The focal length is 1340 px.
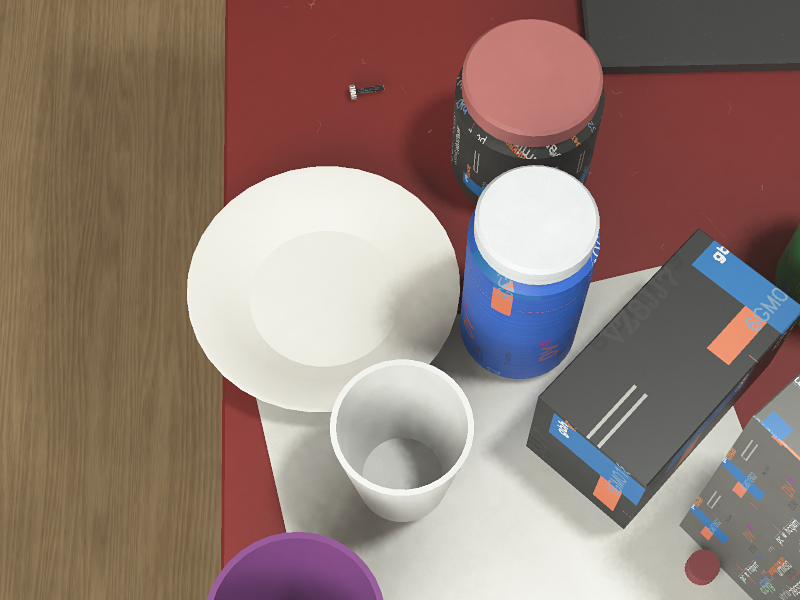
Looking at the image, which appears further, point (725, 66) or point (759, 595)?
point (725, 66)

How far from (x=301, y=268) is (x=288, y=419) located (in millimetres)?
93

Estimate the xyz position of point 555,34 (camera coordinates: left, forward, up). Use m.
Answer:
(-0.087, 0.752, 0.149)

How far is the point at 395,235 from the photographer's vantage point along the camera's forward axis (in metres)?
0.79

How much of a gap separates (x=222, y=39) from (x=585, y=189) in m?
1.19

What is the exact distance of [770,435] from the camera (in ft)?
1.87

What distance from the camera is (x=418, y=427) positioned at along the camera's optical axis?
0.73 metres

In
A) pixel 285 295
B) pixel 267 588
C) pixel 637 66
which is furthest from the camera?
pixel 637 66

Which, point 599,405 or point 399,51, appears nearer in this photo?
point 599,405

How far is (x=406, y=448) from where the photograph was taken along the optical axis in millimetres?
743

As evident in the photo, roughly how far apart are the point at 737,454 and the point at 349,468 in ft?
0.60

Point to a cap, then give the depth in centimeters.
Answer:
[702,567], 70.7 centimeters

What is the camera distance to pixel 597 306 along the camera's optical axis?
2.571ft

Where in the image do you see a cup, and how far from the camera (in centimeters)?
(402, 436), 74.4 centimeters

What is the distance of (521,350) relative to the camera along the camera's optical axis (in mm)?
721

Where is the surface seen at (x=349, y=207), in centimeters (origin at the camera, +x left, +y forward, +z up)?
(3.0, 80.0, 5.5)

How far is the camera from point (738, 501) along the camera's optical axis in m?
0.64

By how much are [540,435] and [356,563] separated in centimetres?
14.4

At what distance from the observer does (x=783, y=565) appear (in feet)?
2.13
